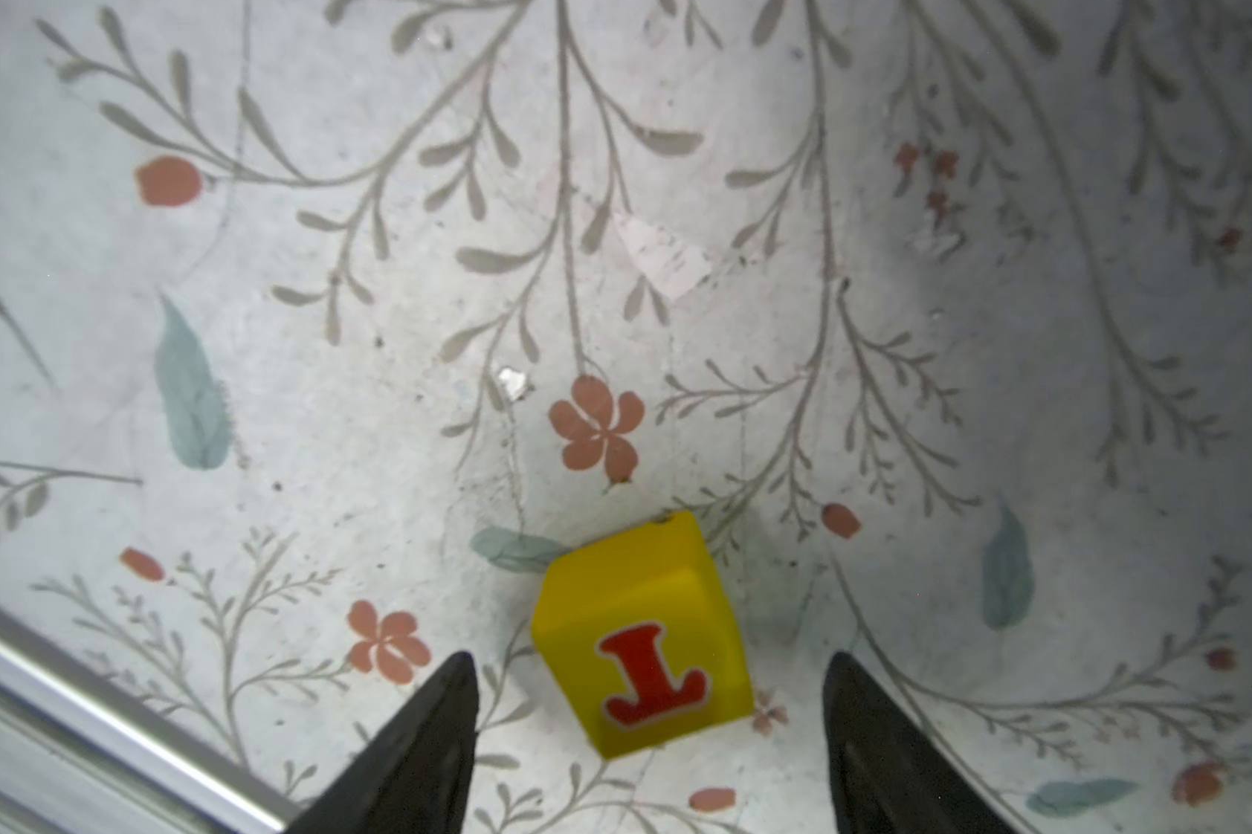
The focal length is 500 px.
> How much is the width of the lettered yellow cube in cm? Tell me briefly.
It measures about 3.0 cm.
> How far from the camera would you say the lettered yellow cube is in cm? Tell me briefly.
Somewhere near 7.9 cm.
